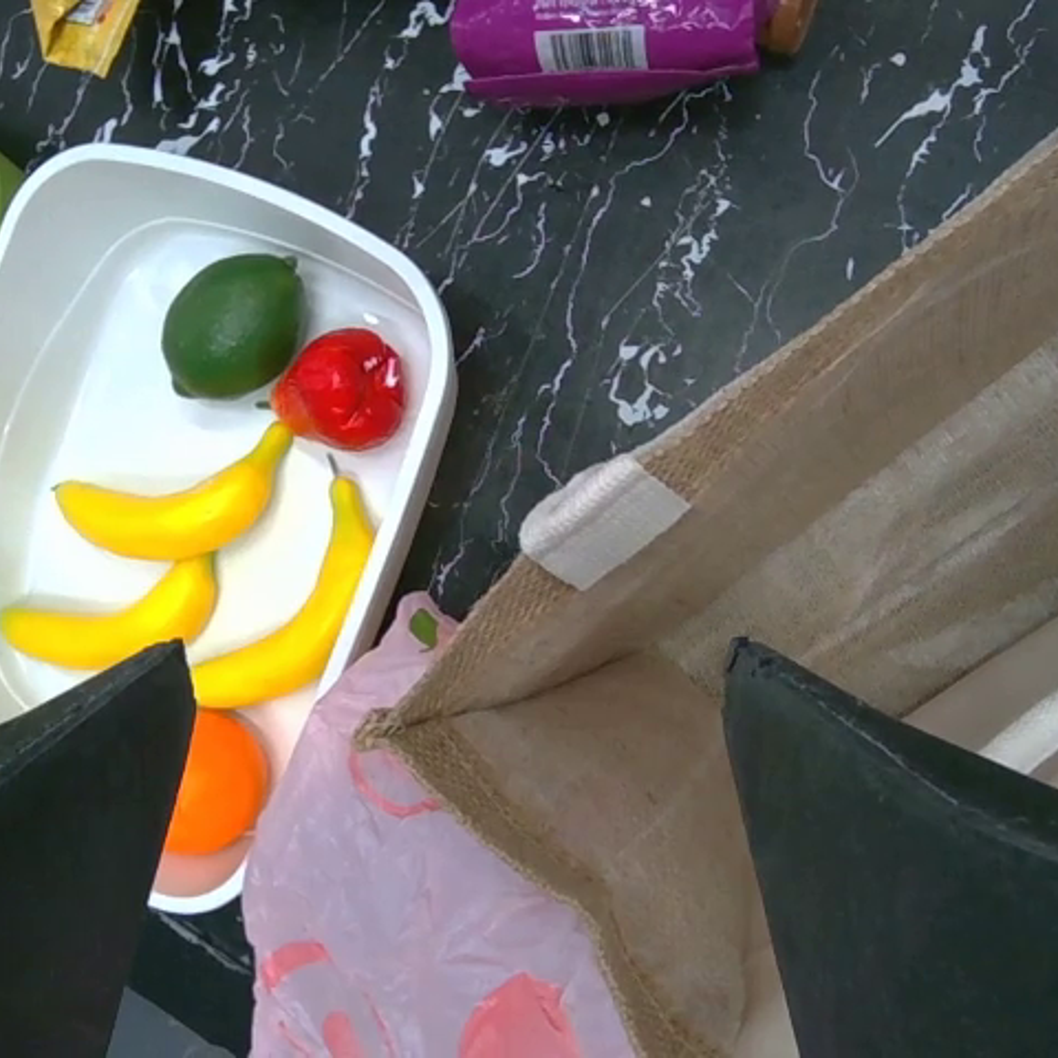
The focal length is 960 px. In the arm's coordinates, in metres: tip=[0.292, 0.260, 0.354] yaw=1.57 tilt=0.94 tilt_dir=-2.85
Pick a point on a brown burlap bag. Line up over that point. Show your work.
Brown burlap bag: at (942, 441)
Where the gripper would land: (636, 604)
Offset right in the picture ≈ 0.106 m
Offset up in the picture ≈ 0.064 m
Picture right, in the arm's axes = (cos(yaw), sin(yaw)) = (cos(1.57), sin(1.57)) = (0.001, 1.000)
Picture up, in the arm's axes = (-sin(yaw), cos(yaw)) = (-1.000, 0.001)
Move = offset right × picture right + offset up × picture up = 0.106 × (0.001, 1.000) + 0.064 × (-1.000, 0.001) = (-0.064, 0.106) m
Goal = tip + move = (0.292, 0.260) + (-0.064, 0.106) = (0.228, 0.366) m
Distance to move = √((-0.064)² + 0.106²) = 0.124 m
Lined up before moving (within 0.02 m)? 0.124 ≥ 0.02, so no
